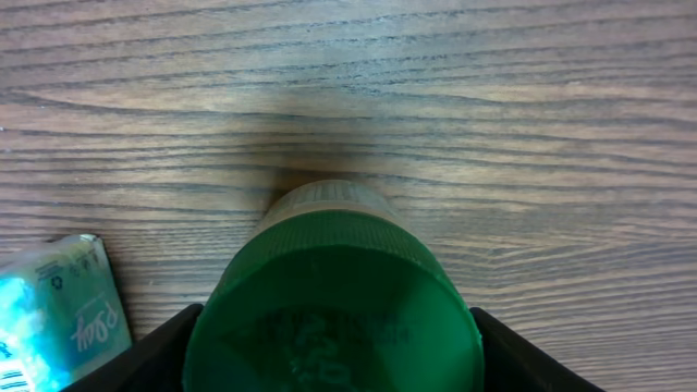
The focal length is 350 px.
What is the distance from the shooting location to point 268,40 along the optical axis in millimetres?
141

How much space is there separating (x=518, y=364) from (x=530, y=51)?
0.427 feet

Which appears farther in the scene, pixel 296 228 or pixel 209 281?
pixel 209 281

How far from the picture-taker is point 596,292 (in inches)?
6.61

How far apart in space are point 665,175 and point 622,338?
8.1 cm

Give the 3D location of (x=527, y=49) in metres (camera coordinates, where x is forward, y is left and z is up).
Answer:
(0.146, -0.076, 0.060)

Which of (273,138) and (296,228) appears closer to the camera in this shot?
(296,228)

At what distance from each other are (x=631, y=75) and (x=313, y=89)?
0.448ft

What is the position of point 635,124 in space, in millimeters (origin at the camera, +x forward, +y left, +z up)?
(154, -128, 31)

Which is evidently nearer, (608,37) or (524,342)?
(524,342)

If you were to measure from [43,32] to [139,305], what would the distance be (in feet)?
0.387

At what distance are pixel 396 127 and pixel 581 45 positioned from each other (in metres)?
0.085

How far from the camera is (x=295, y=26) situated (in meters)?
0.140

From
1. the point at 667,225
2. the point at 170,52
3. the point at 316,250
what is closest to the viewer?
the point at 316,250

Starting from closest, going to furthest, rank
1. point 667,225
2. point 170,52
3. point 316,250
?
point 316,250 → point 170,52 → point 667,225

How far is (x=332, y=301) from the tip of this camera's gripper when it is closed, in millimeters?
29

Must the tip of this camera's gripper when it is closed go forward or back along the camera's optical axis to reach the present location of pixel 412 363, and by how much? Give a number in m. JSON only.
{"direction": "back", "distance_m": 0.022}

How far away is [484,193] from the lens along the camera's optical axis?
15.6cm

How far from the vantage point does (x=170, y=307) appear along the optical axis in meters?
0.159

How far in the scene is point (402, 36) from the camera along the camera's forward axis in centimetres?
14.3

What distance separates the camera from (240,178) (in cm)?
15.0

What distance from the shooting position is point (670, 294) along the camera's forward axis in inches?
6.70

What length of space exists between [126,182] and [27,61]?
5.8 centimetres

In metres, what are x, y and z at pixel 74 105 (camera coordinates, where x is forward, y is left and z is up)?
(0.141, 0.110, 0.036)

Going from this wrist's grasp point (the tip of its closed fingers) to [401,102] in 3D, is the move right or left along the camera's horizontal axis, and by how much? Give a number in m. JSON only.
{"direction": "right", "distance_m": 0.023}

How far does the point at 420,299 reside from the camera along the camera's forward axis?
0.234 feet

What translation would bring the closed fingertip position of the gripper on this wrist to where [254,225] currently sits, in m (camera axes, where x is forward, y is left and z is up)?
(0.059, 0.040, 0.021)
